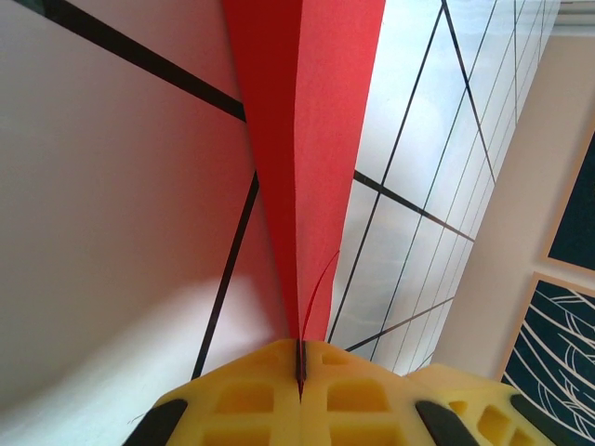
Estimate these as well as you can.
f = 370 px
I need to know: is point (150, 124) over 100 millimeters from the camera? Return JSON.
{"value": false}
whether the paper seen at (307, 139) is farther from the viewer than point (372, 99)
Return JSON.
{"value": false}
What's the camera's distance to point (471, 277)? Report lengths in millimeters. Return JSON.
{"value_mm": 679}
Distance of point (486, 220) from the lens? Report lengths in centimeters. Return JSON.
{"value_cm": 67.4}
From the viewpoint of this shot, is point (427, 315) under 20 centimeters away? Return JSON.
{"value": false}
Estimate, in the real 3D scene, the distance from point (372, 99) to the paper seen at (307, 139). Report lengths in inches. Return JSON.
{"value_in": 2.3}
